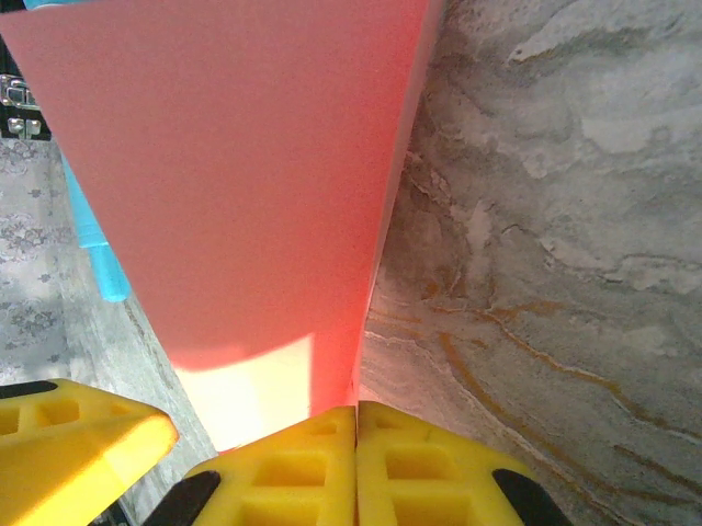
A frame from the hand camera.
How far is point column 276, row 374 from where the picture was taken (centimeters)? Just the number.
11.7
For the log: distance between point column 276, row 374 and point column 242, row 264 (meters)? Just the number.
0.033
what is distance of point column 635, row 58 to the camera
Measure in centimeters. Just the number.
6.6
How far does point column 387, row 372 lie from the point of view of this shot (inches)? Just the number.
4.6
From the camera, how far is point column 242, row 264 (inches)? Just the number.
4.2
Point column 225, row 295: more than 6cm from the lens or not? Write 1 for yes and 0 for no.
1
